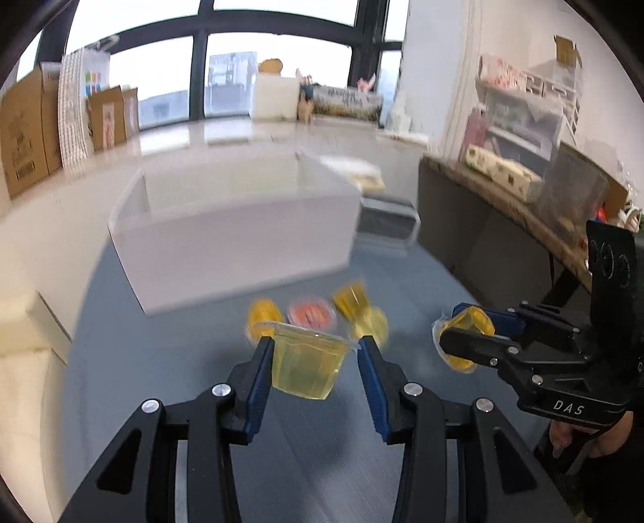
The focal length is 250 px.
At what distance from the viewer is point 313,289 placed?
0.313m

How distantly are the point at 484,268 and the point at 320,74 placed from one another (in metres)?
1.278

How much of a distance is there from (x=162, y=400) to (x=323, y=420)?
0.495 ft

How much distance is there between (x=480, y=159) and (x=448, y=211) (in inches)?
12.14

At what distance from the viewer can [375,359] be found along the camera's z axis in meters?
0.099

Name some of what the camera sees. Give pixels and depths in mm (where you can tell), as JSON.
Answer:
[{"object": "open white box", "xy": [242, 241], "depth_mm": 251}, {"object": "blue-grey table", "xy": [153, 362], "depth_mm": 203}, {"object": "pale yellow jelly cup", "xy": [306, 368]}]

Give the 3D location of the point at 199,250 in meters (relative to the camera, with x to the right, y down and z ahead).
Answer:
(-0.121, -0.029, 0.232)

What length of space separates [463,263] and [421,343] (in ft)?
4.006

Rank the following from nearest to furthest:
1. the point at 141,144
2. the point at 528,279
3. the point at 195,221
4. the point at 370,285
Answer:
the point at 195,221
the point at 370,285
the point at 141,144
the point at 528,279

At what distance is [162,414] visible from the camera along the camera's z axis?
0.200 feet

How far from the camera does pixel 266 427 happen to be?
180 mm

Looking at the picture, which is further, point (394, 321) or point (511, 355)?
point (394, 321)

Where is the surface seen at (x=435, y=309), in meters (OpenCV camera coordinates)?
(0.161, 0.042, 0.310)

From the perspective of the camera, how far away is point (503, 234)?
96.4 cm

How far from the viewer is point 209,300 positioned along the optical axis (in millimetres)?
278

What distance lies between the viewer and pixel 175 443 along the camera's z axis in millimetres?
63

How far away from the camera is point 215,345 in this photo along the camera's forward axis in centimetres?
23.4

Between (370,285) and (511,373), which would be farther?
(370,285)
